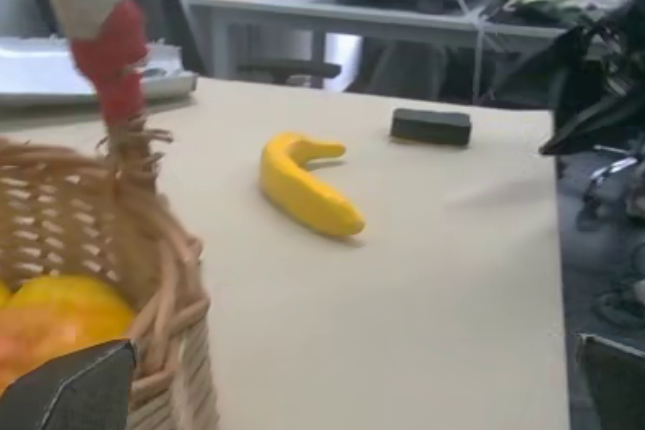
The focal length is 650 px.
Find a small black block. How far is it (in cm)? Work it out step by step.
Location: (430, 125)
Edges: (392, 123), (470, 131)
Apparent span = √((470 − 392)² + (131 − 123)²) = 78 px
Real span ≈ 7.1 cm
Distance from the camera = focal length × real span / apparent span = 650 × 7.1 / 78 = 59.2 cm
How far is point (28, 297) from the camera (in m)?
0.239
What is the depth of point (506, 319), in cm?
35.9
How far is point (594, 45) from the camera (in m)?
0.407
